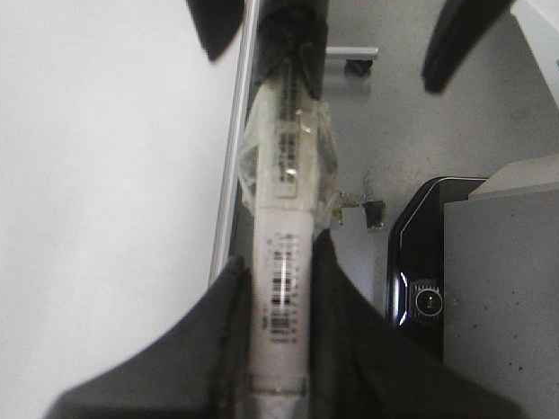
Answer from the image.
Of the white barcoded marker seen at (287, 226) and the point at (44, 178), the more distant from the viewpoint is the point at (44, 178).
The grey block seen at (506, 297) sits 62cm from the camera.
Between the point at (271, 95) and the point at (197, 316), the one more in the foreground is the point at (197, 316).
